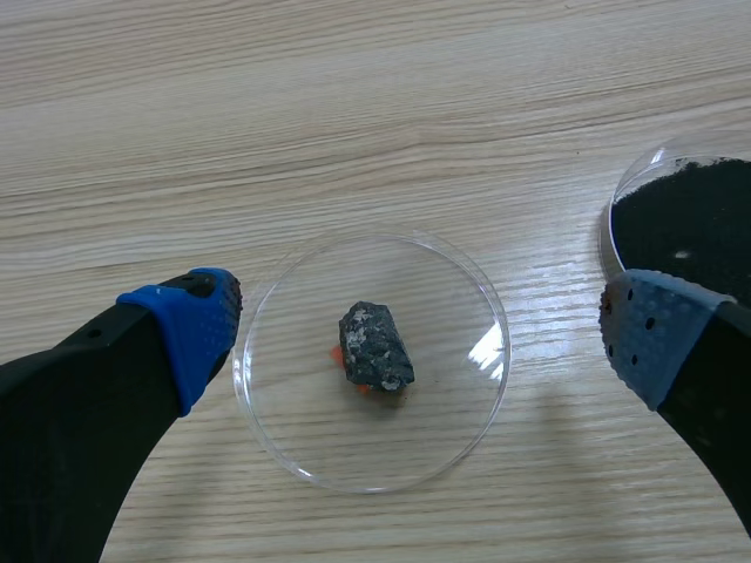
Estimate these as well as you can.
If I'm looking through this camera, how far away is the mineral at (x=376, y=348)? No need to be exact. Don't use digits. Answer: fourteen centimetres
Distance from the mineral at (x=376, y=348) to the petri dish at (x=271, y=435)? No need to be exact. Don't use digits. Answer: five centimetres
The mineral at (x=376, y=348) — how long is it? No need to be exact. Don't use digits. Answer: three centimetres
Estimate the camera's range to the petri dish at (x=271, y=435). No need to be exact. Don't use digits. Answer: fifteen centimetres
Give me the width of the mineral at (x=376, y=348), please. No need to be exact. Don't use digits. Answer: two centimetres
